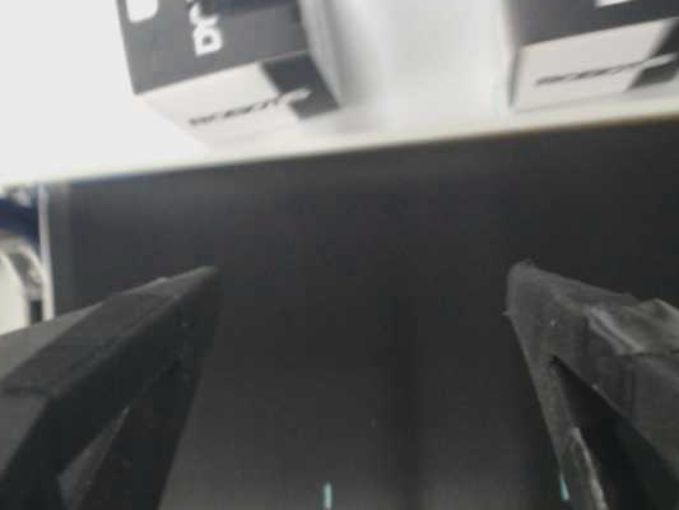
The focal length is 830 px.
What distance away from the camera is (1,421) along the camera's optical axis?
83mm

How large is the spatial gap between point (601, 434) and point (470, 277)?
0.234m

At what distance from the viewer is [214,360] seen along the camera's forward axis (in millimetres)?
370

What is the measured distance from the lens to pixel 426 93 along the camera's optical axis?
262mm

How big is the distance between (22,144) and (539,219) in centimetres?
20.9

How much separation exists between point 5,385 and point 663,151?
1.047 ft

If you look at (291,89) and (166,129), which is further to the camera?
(166,129)

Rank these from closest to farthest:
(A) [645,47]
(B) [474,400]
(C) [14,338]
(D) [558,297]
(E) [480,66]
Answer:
(C) [14,338]
(D) [558,297]
(A) [645,47]
(E) [480,66]
(B) [474,400]

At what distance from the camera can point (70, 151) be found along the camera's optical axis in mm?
279

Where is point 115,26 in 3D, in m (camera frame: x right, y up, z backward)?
(-0.075, 0.077, -0.279)

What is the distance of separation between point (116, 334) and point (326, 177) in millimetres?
267

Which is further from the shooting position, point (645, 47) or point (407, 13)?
point (407, 13)

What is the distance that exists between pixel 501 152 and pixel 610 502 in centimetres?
25.8

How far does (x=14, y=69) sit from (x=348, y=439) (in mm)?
198

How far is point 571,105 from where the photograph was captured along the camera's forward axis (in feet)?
0.839

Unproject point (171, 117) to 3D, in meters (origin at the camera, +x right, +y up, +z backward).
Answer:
(-0.048, 0.039, -0.237)

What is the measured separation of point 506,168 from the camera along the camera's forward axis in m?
0.361

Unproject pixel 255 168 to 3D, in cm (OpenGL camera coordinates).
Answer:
(-3.8, 3.9, -37.8)

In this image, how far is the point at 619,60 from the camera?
0.221 metres

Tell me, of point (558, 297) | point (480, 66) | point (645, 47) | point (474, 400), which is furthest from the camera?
point (474, 400)

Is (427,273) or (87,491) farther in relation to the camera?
(427,273)

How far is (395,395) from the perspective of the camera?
357mm

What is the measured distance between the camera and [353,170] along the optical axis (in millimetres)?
371
